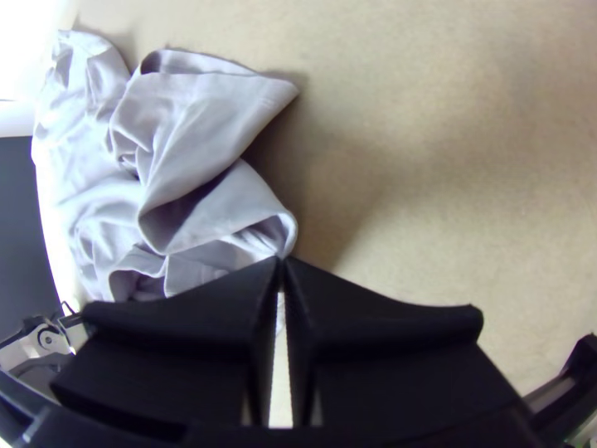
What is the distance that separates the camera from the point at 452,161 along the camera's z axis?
0.348ft

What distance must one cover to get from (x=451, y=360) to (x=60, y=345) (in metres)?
0.617

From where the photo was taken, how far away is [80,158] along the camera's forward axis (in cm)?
25.2

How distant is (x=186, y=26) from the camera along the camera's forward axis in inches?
6.14

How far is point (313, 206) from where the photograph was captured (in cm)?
14.1

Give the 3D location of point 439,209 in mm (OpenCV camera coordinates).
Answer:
(61, -5, 113)

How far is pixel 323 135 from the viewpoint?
0.429 ft

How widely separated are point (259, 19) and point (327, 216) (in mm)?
118

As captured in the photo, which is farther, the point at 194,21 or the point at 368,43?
the point at 194,21

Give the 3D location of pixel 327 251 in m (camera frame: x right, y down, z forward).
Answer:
(0.014, 0.014, 0.143)

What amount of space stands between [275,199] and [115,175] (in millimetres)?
175

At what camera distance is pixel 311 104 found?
13.0 centimetres

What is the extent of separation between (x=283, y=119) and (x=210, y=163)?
0.043 m

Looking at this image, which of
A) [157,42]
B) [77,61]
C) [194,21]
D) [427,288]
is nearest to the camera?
[427,288]

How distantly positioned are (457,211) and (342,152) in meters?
0.059

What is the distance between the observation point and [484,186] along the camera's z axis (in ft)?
0.332

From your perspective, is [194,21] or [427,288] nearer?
[427,288]

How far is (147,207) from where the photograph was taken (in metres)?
0.127

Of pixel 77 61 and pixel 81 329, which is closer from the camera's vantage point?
pixel 77 61

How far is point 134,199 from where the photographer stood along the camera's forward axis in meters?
0.193

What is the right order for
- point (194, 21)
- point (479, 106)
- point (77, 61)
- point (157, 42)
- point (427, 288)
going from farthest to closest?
point (77, 61), point (157, 42), point (194, 21), point (427, 288), point (479, 106)

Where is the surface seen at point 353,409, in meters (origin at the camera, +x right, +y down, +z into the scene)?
(0.008, 0.026, 0.033)

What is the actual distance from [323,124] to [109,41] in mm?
276
